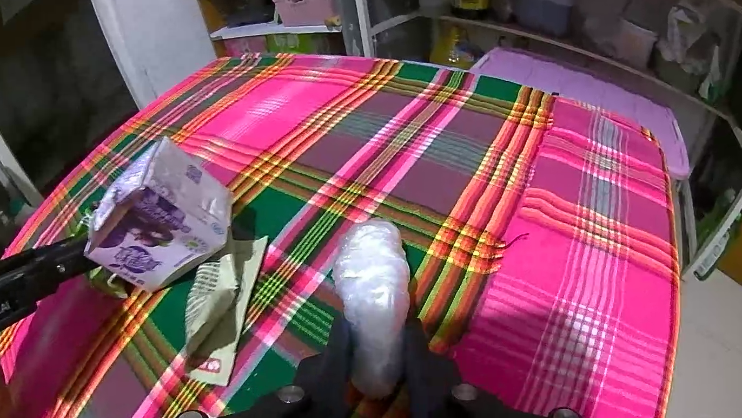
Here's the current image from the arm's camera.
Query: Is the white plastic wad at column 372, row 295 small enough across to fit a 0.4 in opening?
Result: no
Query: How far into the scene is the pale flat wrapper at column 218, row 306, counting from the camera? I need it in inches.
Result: roughly 5.4 in
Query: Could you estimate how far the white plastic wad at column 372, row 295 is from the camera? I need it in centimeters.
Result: roughly 11.8 cm
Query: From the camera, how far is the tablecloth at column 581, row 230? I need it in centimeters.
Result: roughly 15.0 cm
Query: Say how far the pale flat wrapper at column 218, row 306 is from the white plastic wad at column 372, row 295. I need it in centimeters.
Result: roughly 7.3 cm
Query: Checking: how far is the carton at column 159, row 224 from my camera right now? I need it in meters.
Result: roughly 0.130 m
